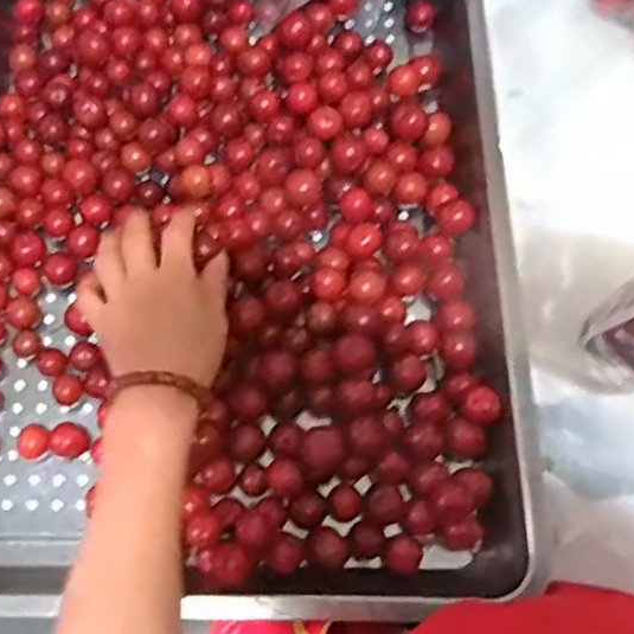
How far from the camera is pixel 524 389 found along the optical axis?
18.16 inches

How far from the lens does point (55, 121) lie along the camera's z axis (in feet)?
1.692

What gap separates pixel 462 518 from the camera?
0.454 meters

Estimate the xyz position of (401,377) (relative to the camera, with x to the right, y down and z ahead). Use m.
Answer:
(0.054, 0.040, 0.483)

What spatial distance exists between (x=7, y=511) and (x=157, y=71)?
0.343 metres

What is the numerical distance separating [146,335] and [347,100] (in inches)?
9.45

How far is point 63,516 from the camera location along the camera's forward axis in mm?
454

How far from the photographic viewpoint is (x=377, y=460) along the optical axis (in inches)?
18.27

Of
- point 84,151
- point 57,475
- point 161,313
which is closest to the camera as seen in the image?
point 161,313

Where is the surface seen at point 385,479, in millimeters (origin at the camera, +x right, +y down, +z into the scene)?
(42, 102, 464)

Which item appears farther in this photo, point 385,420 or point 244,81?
point 244,81

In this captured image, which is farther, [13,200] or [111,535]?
[13,200]

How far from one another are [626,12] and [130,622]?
0.570 metres

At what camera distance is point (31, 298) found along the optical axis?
1.618 ft

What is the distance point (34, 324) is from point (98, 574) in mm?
222

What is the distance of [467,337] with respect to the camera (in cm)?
48.6

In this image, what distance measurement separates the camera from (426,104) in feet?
1.922

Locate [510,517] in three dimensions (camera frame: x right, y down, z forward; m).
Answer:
(0.118, 0.124, 0.464)

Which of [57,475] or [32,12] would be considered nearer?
[57,475]

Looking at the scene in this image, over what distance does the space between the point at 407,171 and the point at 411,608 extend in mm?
294

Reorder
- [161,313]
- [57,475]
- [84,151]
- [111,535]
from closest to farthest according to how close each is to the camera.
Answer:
[111,535], [161,313], [57,475], [84,151]

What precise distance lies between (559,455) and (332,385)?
157 mm

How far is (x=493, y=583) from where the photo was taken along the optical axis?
1.483 feet
